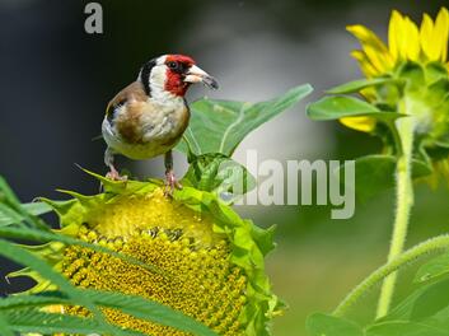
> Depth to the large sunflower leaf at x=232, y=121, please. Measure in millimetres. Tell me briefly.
In camera coordinates, the large sunflower leaf at x=232, y=121 has a depth of 635 millimetres.
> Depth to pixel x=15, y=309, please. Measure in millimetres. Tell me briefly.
In camera coordinates, pixel x=15, y=309 has a depth of 468 millimetres.
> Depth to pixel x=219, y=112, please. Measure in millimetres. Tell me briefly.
In camera coordinates, pixel x=219, y=112 has a depth of 646 millimetres.
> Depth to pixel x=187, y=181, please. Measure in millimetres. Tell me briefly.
In camera coordinates, pixel x=187, y=181 has a depth of 572 millimetres.
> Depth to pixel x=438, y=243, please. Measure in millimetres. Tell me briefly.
In camera coordinates, pixel x=438, y=243 has a depth of 588 millimetres.
